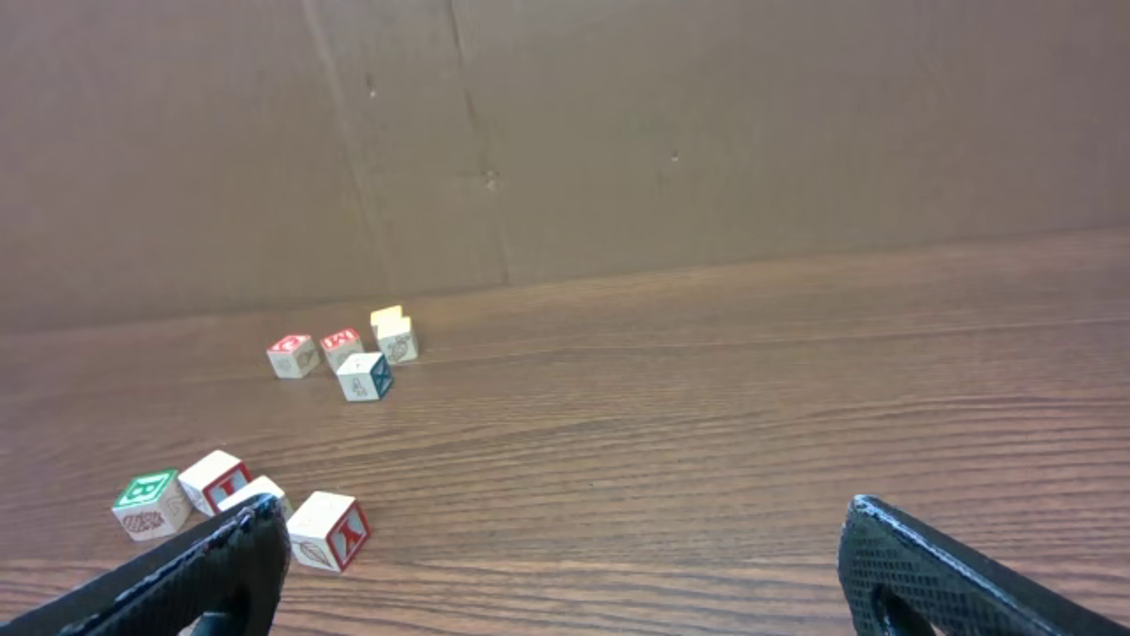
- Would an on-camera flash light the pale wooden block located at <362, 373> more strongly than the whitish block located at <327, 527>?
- no
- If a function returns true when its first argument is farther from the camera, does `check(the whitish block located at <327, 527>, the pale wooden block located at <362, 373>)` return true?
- no
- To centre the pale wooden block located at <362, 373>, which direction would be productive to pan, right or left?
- left
